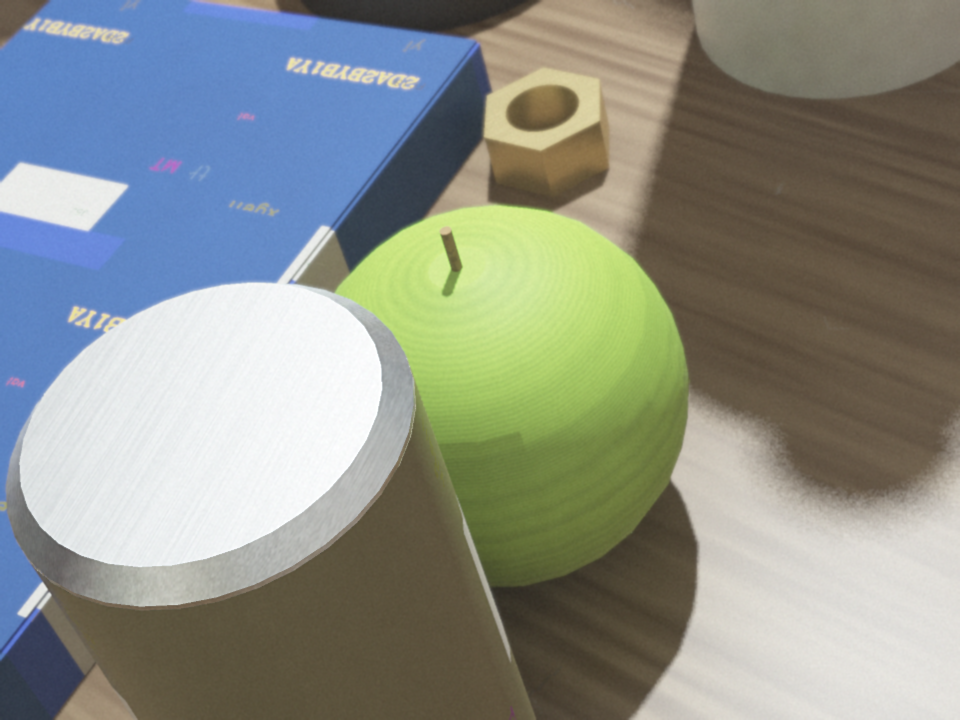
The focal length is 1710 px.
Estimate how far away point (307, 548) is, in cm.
24.4
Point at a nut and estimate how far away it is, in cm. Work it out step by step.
Pixel: (552, 149)
Edges: (486, 145), (607, 120)
Size in the image = sqrt((607 - 486)**2 + (145 - 120)**2) = 124 px
Actual size ~ 3.4 cm
Distance = focal length * actual size / size in the image = 1710 * 3.4 / 124 = 46.9 cm
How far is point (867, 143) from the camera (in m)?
0.458
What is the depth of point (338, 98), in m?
0.478
